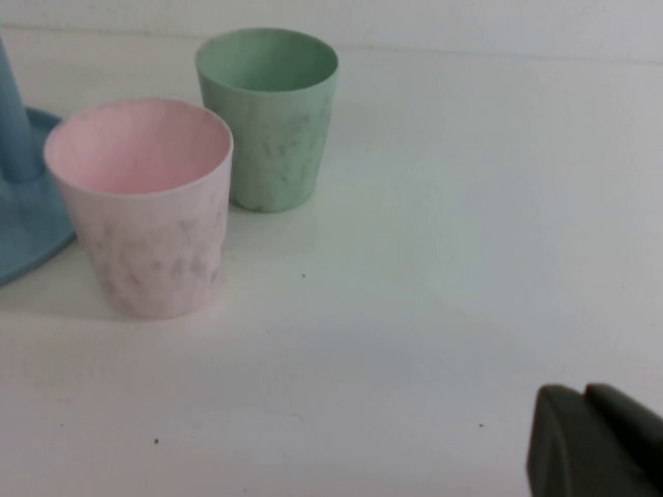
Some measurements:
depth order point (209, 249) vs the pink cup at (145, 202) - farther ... Point (209, 249)
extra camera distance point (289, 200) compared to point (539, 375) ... 7.0 cm
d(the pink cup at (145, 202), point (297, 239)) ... 13.1 cm
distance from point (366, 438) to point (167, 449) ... 8.5 cm
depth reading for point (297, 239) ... 36.8 cm
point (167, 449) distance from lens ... 26.5 cm
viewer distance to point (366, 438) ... 27.6 cm
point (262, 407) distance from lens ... 28.3 cm
